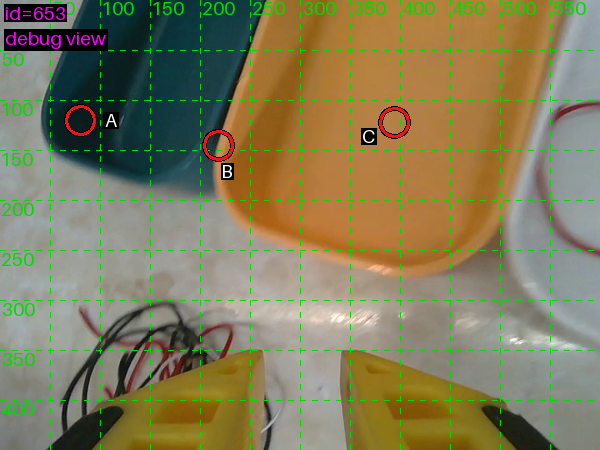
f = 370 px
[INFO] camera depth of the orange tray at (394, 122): 10.2 inches
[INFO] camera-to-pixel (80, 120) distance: 12.1 inches
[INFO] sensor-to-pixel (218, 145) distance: 8.9 inches
